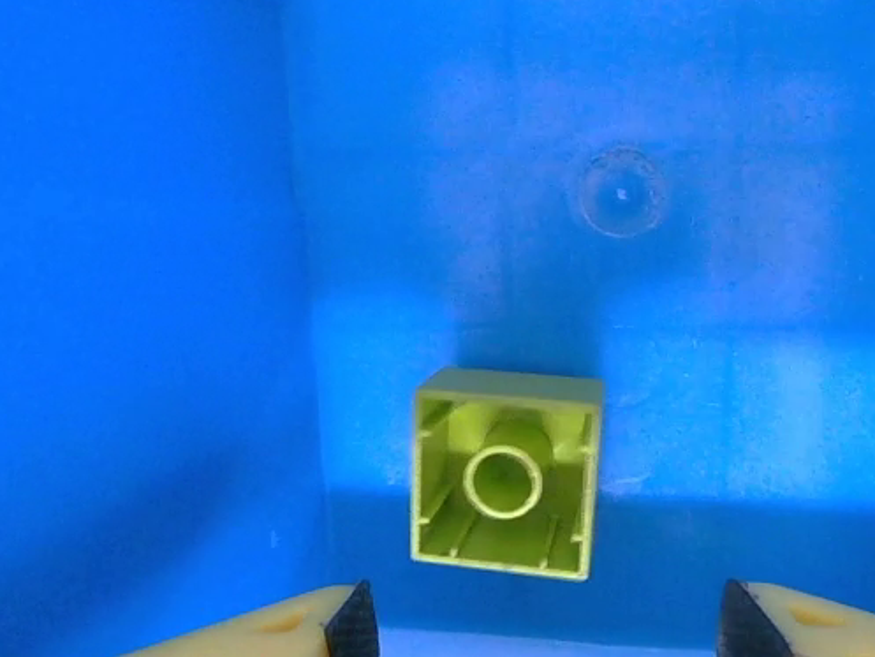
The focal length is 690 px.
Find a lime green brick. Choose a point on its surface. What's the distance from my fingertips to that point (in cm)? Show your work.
Where the fingertips would meet: pixel (545, 621), depth ≈ 9.3 cm
Lime green brick: pixel (504, 441), depth ≈ 12.0 cm
Forward = object depth − fingertip depth = 12.0 − 9.3 = 2.7 cm
Right of the fingertips ≈ -0.7 cm
Down from the fingertips ≈ -2.1 cm
Straight-line distance = √(forward² + right² + down²) = √(2.7² + (-0.7)² + (-2.1)²) = 3.5 cm
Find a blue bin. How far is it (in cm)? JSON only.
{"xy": [766, 182], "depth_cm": 12.4}
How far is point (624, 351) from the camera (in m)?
0.133
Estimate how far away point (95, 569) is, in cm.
9.0
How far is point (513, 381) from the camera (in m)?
0.130
